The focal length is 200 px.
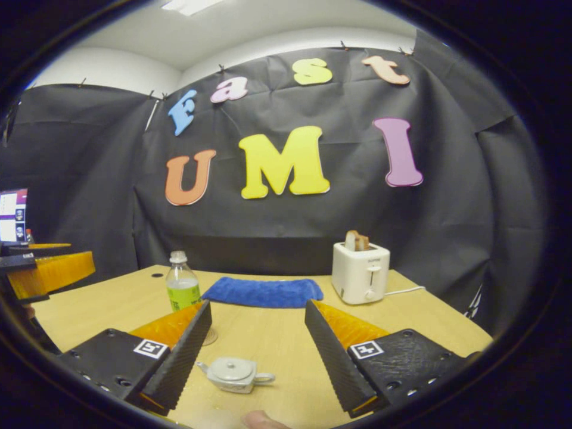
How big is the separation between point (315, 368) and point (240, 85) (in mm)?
1293

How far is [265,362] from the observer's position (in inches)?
9.63

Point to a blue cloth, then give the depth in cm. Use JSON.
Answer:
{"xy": [263, 292], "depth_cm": 57.4}

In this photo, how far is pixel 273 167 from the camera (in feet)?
2.527

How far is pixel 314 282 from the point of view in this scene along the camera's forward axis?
0.633 metres

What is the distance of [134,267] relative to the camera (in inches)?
34.55

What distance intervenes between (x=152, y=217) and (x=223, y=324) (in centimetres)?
82.2

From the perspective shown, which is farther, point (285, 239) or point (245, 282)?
point (285, 239)

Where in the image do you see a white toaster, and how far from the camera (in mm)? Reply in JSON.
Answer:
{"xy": [360, 271], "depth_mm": 438}

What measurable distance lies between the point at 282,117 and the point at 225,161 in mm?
344

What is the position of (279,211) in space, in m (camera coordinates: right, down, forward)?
(-0.025, -0.013, 0.755)

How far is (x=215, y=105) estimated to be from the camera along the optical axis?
0.885m

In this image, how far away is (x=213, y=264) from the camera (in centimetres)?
83.3

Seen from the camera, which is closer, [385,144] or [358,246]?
[358,246]

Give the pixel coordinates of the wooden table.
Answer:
(414, 319)

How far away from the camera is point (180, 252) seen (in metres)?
0.304

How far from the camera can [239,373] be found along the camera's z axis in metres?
0.148

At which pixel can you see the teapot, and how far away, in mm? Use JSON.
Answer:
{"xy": [234, 375], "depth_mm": 145}

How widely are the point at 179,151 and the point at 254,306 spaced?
94.9 centimetres

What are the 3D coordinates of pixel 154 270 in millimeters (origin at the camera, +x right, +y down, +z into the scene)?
(-648, 309, 781)

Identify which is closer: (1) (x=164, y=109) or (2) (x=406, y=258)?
(2) (x=406, y=258)
